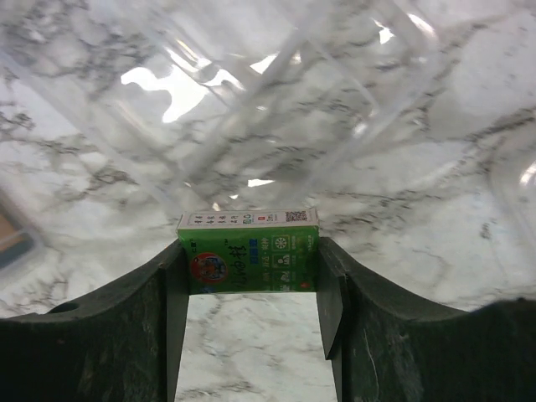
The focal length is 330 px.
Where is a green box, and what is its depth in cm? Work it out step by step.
Pixel: (240, 251)
Edges: (186, 252), (317, 249)
Apparent span = √((317 - 186)² + (252 - 249)²) = 131 px
True span ≈ 5.1 cm
Depth = focal length · true span / apparent span = 330 · 5.1 / 131 = 12.8 cm
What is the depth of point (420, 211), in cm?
18.5
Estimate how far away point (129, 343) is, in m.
0.073
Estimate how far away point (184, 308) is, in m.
0.124
